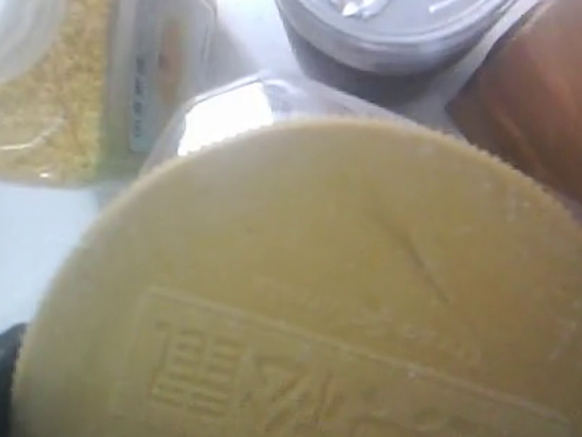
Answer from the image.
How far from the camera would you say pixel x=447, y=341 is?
approximately 10.0 centimetres
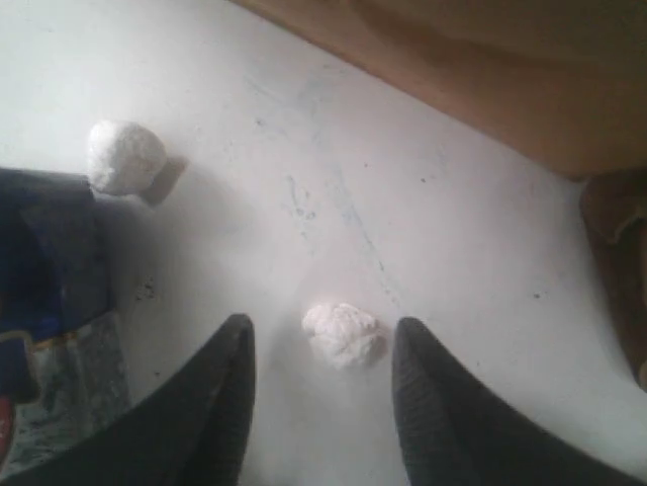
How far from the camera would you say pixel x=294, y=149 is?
approximately 13.7 centimetres
